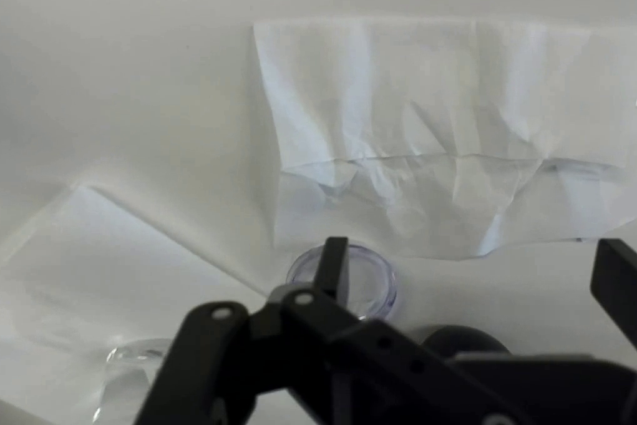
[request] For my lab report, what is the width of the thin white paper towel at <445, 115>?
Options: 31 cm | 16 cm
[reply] 16 cm
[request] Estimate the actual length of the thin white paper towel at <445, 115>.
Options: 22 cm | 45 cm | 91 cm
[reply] 22 cm
